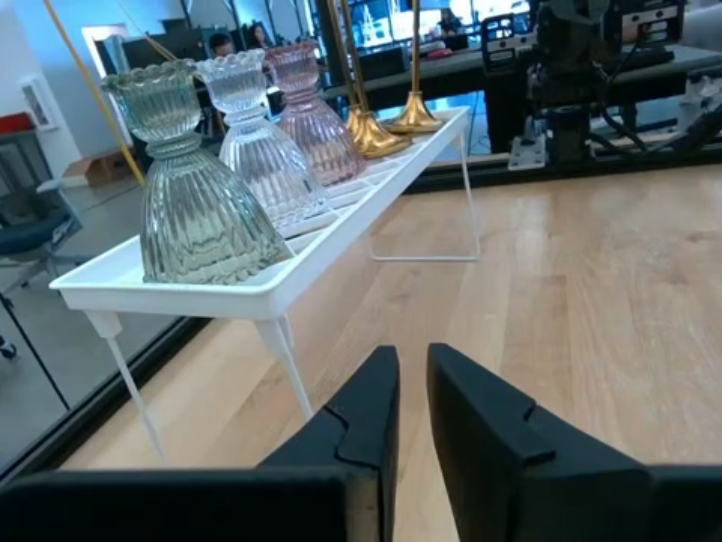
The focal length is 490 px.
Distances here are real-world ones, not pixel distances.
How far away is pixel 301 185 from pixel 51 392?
2274 millimetres

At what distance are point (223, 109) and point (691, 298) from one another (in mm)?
361

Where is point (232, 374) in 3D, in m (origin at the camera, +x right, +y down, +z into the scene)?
(-0.109, 0.088, 0.413)

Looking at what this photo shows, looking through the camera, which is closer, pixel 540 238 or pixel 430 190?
pixel 540 238

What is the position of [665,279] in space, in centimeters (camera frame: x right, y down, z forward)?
(25.4, 0.7, 40.3)

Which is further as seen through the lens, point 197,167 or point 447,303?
point 447,303

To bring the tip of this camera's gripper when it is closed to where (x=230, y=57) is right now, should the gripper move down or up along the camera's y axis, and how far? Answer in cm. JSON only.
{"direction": "up", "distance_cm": 13.3}

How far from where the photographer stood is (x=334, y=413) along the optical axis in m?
0.072

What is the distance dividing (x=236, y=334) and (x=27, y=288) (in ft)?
11.935

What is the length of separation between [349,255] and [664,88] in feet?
2.469

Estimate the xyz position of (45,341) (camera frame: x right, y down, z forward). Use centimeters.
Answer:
(-166.3, 37.0, 255.0)

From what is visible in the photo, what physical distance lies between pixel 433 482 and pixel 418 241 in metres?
0.347

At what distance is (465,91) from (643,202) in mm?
563

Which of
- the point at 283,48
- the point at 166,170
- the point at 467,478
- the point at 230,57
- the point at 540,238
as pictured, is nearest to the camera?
the point at 467,478

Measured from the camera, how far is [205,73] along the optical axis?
0.251 metres

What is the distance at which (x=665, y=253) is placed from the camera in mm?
439

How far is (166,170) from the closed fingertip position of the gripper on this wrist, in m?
0.145

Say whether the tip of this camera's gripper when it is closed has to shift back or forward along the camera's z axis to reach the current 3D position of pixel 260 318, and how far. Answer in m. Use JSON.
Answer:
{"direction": "forward", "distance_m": 0.071}

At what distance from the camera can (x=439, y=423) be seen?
92 mm

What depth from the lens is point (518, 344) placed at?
0.367m

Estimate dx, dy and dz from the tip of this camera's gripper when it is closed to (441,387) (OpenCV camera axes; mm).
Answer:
(5, 1, -20)

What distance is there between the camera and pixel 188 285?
0.190 metres

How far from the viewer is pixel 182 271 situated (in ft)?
0.660

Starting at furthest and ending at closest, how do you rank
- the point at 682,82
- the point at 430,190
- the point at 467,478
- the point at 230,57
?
the point at 682,82 → the point at 430,190 → the point at 230,57 → the point at 467,478

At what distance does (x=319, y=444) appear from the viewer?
62 millimetres

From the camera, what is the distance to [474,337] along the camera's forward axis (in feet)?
1.262

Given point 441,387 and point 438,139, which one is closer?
point 441,387
